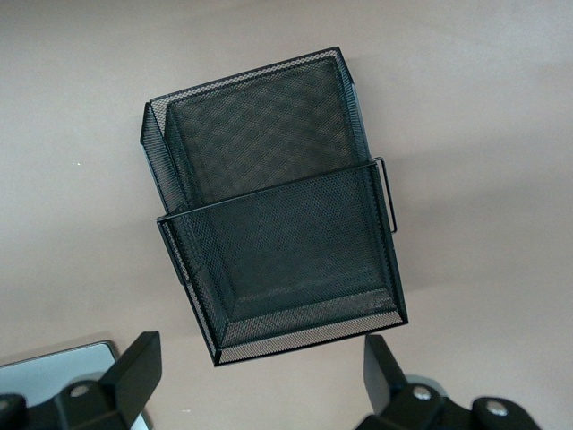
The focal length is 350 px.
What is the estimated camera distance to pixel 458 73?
48.0 centimetres

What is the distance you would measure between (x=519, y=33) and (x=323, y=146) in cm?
30.3

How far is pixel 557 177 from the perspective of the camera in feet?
1.689

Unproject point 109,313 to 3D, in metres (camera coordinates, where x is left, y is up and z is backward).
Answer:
(0.304, -0.166, -0.584)

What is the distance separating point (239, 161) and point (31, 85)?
315 millimetres

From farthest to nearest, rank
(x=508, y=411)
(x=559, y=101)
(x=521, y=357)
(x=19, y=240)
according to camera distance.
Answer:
(x=521, y=357), (x=19, y=240), (x=559, y=101), (x=508, y=411)

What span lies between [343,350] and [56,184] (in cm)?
53.5

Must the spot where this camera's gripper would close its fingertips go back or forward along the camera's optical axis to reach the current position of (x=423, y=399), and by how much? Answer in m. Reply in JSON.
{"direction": "back", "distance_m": 0.063}

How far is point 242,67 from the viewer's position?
0.484m

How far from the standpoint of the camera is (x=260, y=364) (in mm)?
605

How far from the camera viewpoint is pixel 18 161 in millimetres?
520

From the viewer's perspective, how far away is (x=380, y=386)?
12.3cm

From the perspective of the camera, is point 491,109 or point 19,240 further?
point 19,240

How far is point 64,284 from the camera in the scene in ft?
1.874

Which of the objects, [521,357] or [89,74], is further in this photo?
[521,357]

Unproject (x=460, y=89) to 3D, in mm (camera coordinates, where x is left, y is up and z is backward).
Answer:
(-243, 180, -485)

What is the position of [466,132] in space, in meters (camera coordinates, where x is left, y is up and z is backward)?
(-0.259, 0.122, -0.500)

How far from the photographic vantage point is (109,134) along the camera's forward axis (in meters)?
0.509

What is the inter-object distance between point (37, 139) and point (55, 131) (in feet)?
0.103

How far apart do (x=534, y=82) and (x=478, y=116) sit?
8.6 cm

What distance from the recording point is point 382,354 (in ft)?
0.420

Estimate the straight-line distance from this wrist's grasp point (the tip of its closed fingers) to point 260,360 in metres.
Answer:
0.481

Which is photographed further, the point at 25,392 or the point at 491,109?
the point at 25,392

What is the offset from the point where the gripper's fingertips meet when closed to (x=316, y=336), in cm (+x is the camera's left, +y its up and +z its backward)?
(-4.5, -9.0, -26.8)

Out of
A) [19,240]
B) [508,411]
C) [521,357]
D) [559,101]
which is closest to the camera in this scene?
[508,411]

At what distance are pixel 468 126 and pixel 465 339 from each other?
35.5 centimetres

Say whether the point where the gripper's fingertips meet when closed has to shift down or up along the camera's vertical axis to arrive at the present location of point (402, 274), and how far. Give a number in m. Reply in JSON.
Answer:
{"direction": "down", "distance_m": 0.034}
